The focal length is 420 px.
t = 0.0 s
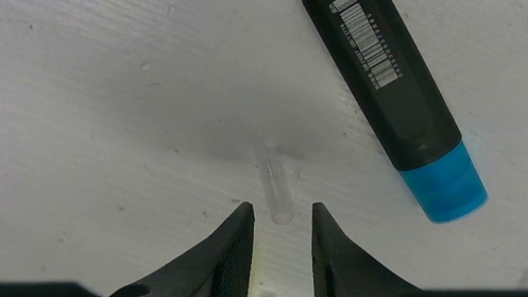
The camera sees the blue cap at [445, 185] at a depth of 6.2 in.
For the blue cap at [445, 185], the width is 1.0 in.
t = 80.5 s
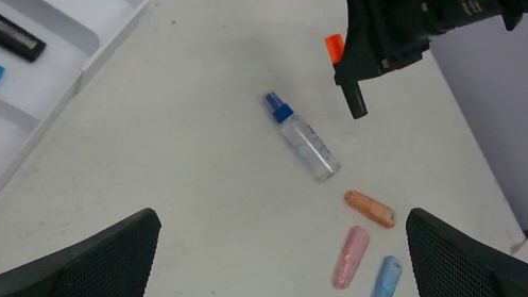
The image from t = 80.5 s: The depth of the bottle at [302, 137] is 20.3 in.
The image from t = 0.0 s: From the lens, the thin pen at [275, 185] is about 6.9 in away.
